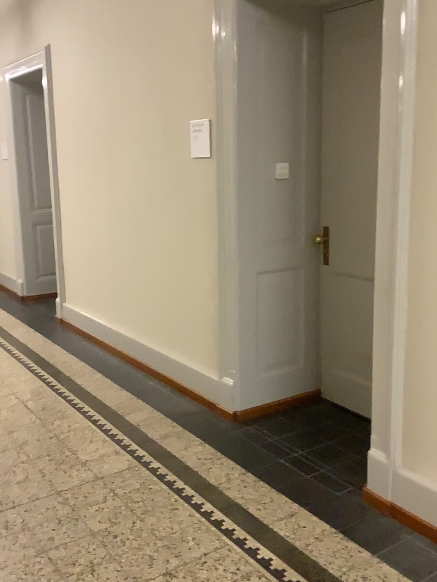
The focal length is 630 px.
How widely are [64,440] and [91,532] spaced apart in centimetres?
91

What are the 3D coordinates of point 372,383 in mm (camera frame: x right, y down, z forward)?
(658, 397, 2694)

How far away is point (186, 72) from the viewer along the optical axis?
12.4 ft

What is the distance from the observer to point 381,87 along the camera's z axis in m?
2.48

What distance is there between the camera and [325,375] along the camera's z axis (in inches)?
153

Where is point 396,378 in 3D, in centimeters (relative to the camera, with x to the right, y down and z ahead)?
(74, 36, 263)

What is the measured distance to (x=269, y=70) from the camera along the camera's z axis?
3.41 m

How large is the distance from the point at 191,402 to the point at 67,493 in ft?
3.88

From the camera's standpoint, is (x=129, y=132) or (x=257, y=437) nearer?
(x=257, y=437)

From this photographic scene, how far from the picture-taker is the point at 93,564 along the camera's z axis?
8.03ft

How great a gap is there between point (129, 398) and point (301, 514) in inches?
63.6

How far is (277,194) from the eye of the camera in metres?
3.60

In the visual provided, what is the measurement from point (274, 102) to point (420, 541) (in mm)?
2299

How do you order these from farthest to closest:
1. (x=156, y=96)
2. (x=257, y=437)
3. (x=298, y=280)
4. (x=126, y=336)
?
(x=126, y=336)
(x=156, y=96)
(x=298, y=280)
(x=257, y=437)

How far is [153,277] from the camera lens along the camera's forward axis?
441 centimetres

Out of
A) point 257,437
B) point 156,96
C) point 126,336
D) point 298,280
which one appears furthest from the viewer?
point 126,336

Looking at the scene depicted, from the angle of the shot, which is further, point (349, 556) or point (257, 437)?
point (257, 437)

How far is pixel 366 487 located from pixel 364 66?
2.19 meters

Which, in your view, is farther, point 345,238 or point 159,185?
point 159,185

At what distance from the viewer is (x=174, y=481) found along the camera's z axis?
9.95 ft

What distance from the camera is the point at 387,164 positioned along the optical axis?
98.3 inches

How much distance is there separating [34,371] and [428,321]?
301 centimetres

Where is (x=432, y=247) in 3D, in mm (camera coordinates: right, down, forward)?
(827, -167, 2414)
